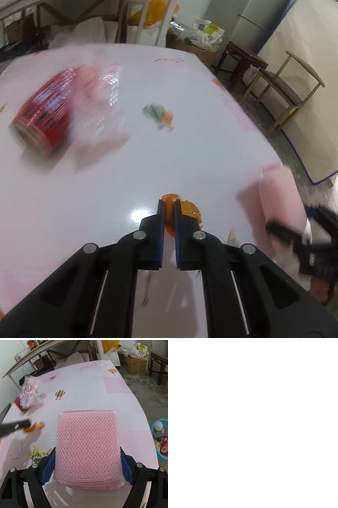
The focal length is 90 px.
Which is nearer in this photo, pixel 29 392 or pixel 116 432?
pixel 116 432

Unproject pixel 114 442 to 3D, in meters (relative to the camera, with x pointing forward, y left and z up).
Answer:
(0.095, -0.035, -0.021)

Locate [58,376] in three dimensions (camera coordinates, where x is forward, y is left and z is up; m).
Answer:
(0.376, 0.126, 0.238)

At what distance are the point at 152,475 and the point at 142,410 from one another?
0.141 metres

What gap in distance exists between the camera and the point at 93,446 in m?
0.095

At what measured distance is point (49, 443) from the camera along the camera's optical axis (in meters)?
0.166

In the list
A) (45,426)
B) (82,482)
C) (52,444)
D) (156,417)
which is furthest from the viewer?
(156,417)

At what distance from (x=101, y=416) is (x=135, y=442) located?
0.244 ft

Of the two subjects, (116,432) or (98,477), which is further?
(116,432)

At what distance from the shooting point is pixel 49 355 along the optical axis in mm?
1342

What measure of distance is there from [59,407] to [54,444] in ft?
0.342

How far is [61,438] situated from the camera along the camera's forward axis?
0.105 meters

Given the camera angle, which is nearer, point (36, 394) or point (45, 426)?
point (45, 426)

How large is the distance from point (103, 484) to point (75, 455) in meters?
0.046

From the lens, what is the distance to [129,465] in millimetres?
69

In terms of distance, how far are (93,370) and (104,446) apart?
0.329 m

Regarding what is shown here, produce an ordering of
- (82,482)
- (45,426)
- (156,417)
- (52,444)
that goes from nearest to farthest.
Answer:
(82,482) → (52,444) → (45,426) → (156,417)

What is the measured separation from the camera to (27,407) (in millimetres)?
233

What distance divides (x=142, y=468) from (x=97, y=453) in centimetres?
5.1

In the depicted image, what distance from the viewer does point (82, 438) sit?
10.2cm

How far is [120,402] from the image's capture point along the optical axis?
0.585ft

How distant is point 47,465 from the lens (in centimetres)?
7.7

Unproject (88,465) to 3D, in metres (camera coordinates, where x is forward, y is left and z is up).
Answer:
(0.085, -0.004, -0.045)
